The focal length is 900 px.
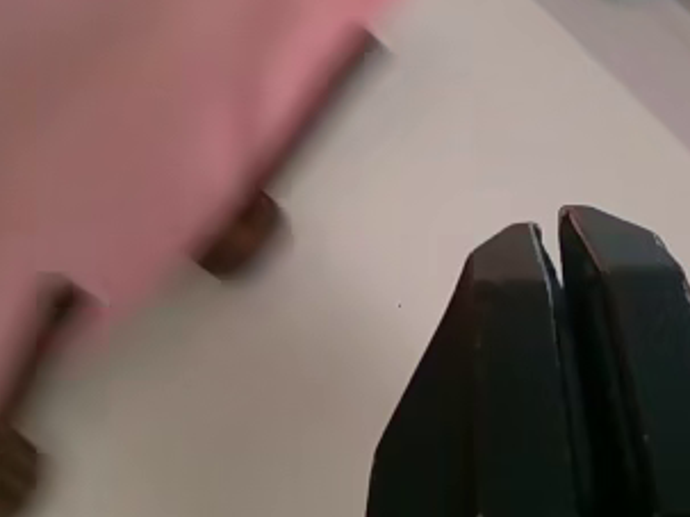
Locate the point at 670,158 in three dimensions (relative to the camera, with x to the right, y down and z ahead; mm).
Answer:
(170, -52, 451)

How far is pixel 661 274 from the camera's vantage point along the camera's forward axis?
0.238ft

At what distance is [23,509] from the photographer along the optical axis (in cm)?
21.3

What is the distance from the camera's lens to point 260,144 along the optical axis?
0.737ft

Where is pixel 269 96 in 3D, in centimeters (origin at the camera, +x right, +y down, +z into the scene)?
(-1.8, -4.0, 22.1)

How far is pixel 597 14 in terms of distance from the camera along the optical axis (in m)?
0.498

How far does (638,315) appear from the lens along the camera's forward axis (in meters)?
0.068

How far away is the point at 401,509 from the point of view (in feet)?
0.205

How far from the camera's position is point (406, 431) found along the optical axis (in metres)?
0.067

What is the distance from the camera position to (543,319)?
0.071m

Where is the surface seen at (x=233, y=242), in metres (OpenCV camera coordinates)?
(-0.030, -0.005, 0.257)

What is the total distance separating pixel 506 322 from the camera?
0.071 metres
